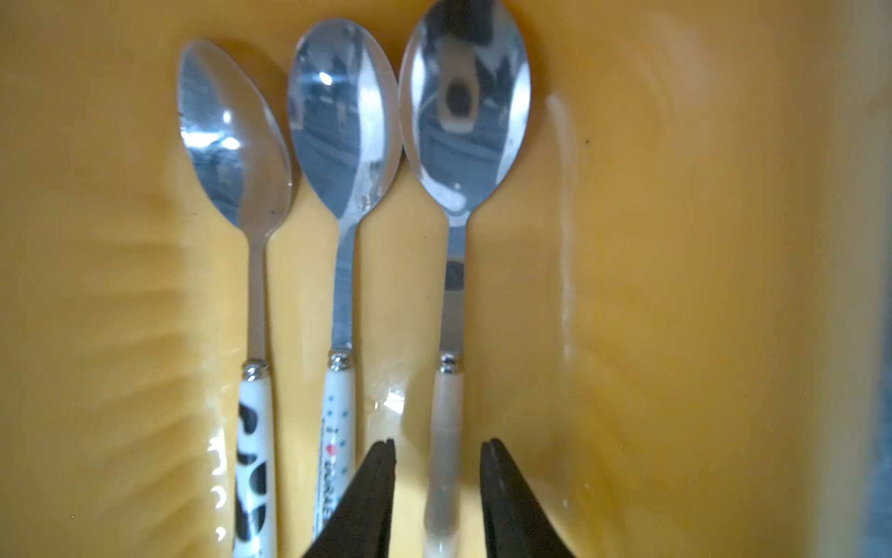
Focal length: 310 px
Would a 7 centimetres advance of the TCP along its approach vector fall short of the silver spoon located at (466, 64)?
Nope.
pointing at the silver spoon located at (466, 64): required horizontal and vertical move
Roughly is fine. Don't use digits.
Right one centimetre, up ten centimetres.
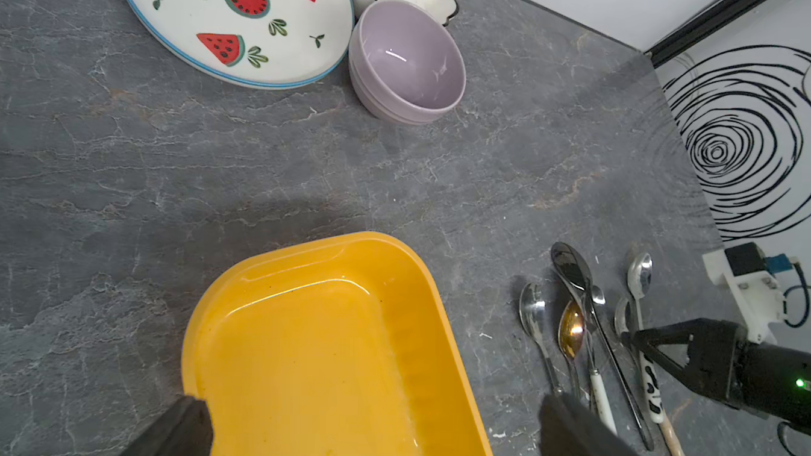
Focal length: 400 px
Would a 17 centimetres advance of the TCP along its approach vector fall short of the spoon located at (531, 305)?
Yep.
